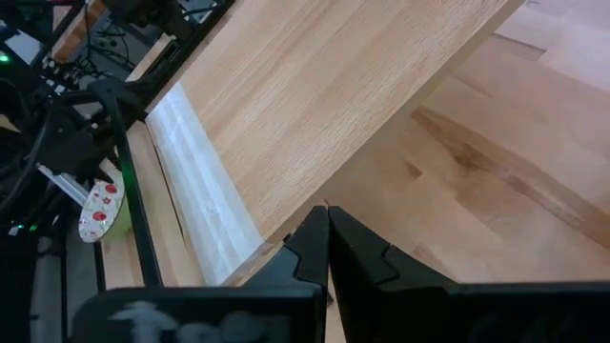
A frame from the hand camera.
> Order the spot at 571,43 and the spot at 28,54 by distance to the camera: which is closest?
I'd say the spot at 571,43.
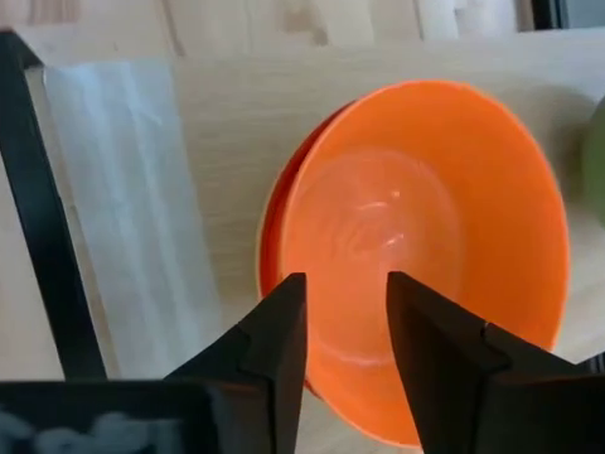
> Order the spot at 586,165 and the spot at 232,159 by distance to the camera: which is closest?
I'd say the spot at 232,159.
